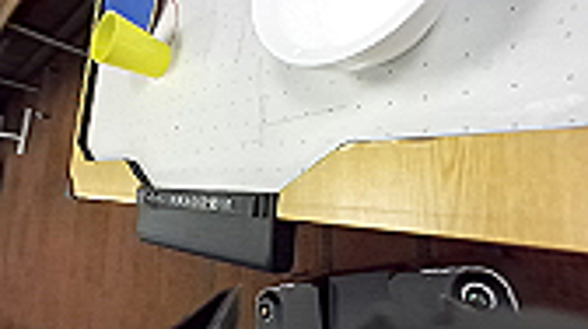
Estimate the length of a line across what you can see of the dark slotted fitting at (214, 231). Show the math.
True size ≈ 6.5 cm
Endpoints: (214, 258), (216, 195)
Size in pixels = √((216 - 214)² + (258 - 195)²) = 63 px
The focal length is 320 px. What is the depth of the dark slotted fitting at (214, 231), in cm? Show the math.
Depth = focal length × true size / size in pixels = 320 × 6.5 / 63 = 33.0 cm
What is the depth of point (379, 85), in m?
0.226
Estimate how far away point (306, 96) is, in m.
0.267
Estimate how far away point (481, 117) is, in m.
0.182
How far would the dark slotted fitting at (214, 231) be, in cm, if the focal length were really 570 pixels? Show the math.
Depth = focal length × true size / size in pixels = 570 × 6.5 / 63 = 58.8 cm
